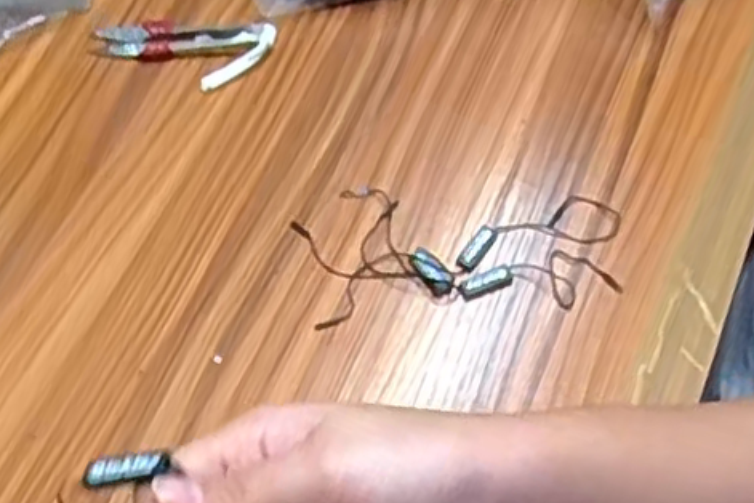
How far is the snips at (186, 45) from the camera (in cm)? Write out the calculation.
Edges: (95, 45), (276, 41)
Actual size ≈ 10.5 cm
Size in pixels = √((276 − 95)² + (45 − 41)²) = 181 px
Focal length ≈ 960 px
Depth = focal length × actual size ÷ size in pixels = 960 × 10.5 ÷ 181 = 55.7 cm
